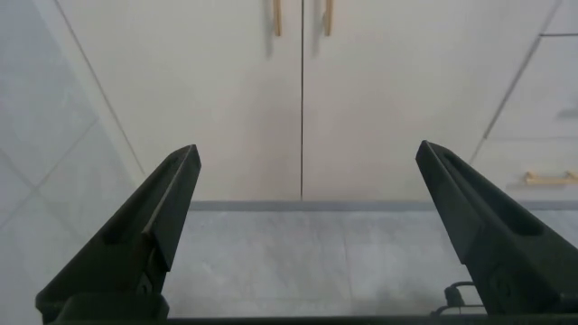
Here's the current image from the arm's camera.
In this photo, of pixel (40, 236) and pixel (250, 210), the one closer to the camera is pixel (40, 236).
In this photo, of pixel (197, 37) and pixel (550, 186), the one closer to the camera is pixel (197, 37).
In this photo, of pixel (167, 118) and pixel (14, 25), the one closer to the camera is pixel (14, 25).
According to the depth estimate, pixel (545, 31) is 46.6 cm from the camera.
